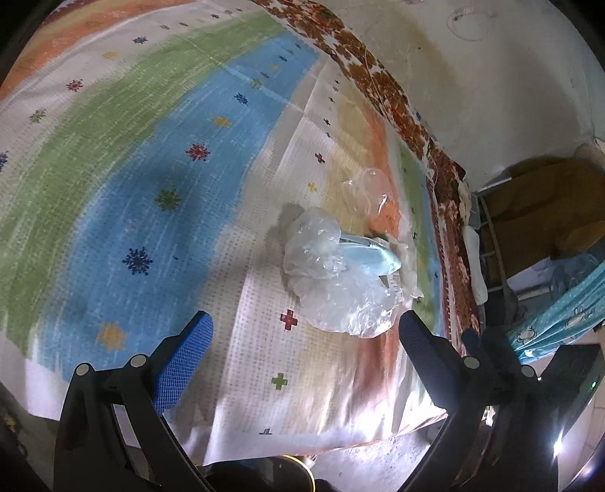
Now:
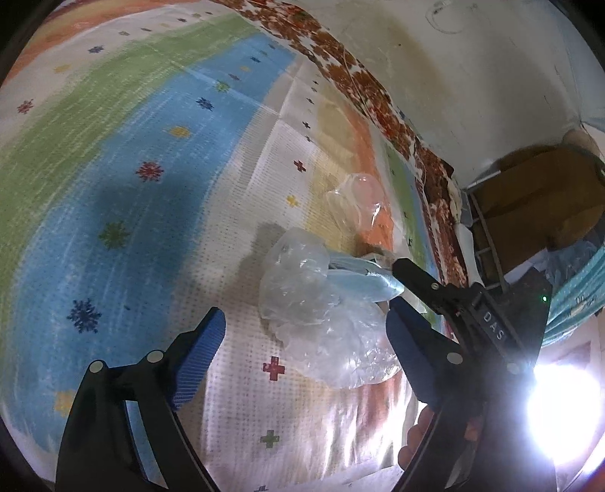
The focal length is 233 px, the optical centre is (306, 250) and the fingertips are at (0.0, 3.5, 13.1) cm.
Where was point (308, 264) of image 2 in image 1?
[324, 233]
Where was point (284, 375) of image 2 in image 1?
[296, 327]
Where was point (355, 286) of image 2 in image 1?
[360, 258]
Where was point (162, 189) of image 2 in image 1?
[209, 167]
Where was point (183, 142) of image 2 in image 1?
[225, 131]
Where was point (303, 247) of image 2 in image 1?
[320, 221]
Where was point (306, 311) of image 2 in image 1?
[320, 267]
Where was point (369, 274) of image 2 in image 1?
[371, 246]
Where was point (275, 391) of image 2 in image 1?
[288, 339]
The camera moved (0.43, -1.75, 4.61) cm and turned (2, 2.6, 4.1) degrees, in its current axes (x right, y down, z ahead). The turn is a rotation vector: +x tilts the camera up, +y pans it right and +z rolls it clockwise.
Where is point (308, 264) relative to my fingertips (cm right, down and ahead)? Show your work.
Match in image 1: (324, 233)
Lens distortion: small
Without the rotation = (324, 233) rotated by (-2, -2.6, -4.1) degrees = (312, 240)
Shift in y = 240 - 264 = -24 px
Pixels from centre = 240 - 250 = -10 px
Depth = (focal length * move down - pixels from centre * move ahead) / shift = (233 * (-1.75) - (-10) * 4.61) / (-24) = (-407.75 - (-46.1)) / (-24) = -361.65 / (-24) = 15.1 cm
Right of the camera = (x - centre x) * depth / focal length = (308 - 306) * 15.1 / 233 = 0.1 cm
Down from the camera = (y - centre y) * depth / focal length = (264 - 250) * 15.1 / 233 = 0.9 cm
Offset = (right, down, depth) - fingertips = (0.1, 0.9, 15.1) - (0.0, 3.5, 13.1) = (0.1, -2.6, 2.0) cm
Between the fingers? no
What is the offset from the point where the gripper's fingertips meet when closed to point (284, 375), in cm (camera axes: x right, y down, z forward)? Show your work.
Match in image 1: (296, 327)
Lens distortion: too large to triangulate
Estimated depth ~ 16.8 cm
Right of the camera ~ -1.8 cm
Down from the camera ~ 10.1 cm
Offset = (right, down, depth) - fingertips = (-1.8, 10.1, 16.8) - (0.0, 3.5, 13.1) = (-1.8, 6.6, 3.7) cm
Between the fingers? no
